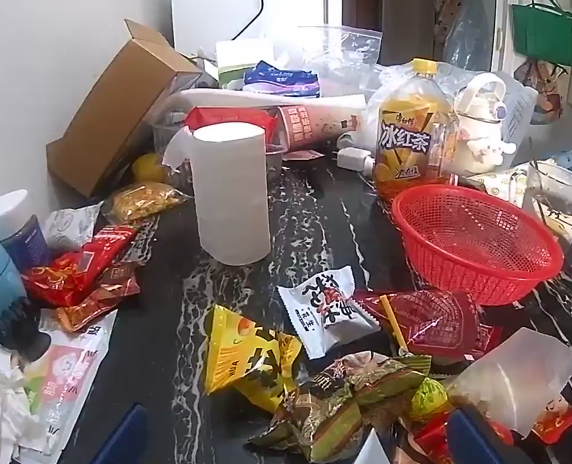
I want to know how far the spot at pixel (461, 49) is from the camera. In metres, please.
Approximately 1.846 m.

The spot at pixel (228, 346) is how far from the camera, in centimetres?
21.9 cm or so.

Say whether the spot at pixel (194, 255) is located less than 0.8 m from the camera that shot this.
yes

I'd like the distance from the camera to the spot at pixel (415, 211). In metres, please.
Roughly 0.376 m.

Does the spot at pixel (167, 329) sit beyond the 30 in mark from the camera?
no

